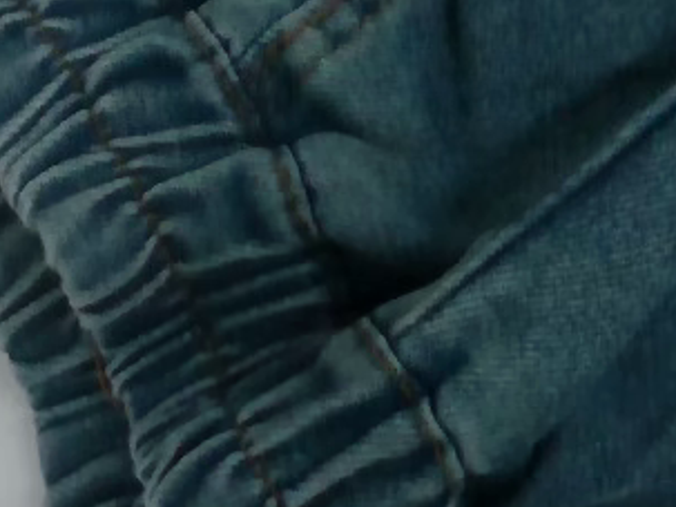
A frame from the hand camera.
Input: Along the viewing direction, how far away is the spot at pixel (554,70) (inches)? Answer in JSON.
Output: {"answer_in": 8.2}
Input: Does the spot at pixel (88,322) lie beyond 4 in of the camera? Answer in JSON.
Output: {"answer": true}
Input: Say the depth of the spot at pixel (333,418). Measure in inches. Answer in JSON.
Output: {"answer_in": 7.7}
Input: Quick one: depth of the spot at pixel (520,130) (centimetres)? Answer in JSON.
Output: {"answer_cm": 20.7}
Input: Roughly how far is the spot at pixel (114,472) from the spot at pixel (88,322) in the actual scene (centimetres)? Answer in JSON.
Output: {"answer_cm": 2.6}
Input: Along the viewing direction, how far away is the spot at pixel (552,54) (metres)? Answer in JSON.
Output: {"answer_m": 0.208}
